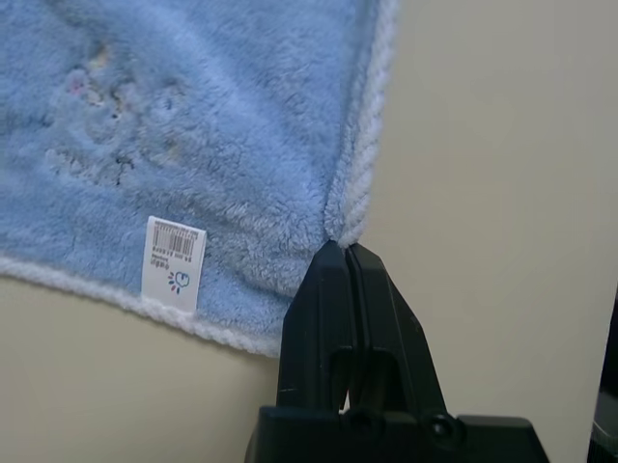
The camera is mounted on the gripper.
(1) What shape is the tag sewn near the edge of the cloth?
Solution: The tag is rectangular.
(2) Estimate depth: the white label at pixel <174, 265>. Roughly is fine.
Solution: 131 mm.
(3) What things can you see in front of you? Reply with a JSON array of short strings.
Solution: ["blue fluffy cloth", "white tag", "black gripper", "pale beige surface"]
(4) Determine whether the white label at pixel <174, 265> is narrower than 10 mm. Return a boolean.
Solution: False
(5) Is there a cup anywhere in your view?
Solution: No, I can't see a cup in view.
